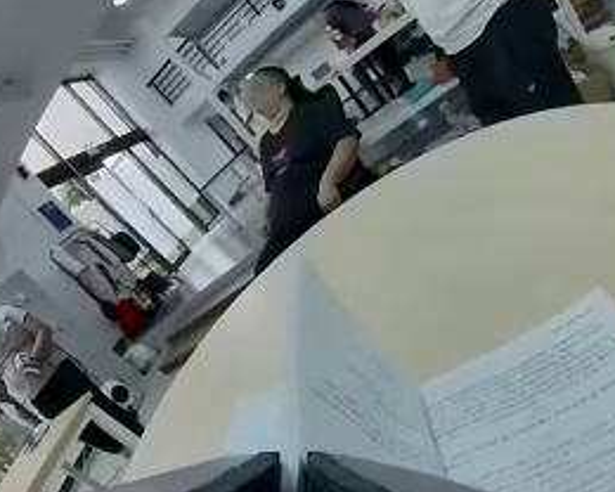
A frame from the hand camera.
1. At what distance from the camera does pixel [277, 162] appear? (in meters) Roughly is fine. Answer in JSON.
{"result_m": 1.7}
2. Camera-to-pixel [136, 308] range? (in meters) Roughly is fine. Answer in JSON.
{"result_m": 4.2}
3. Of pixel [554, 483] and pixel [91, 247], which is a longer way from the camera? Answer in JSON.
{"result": "pixel [91, 247]"}
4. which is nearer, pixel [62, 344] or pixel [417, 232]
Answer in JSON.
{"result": "pixel [417, 232]"}
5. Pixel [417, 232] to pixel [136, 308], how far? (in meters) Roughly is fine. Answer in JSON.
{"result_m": 4.4}
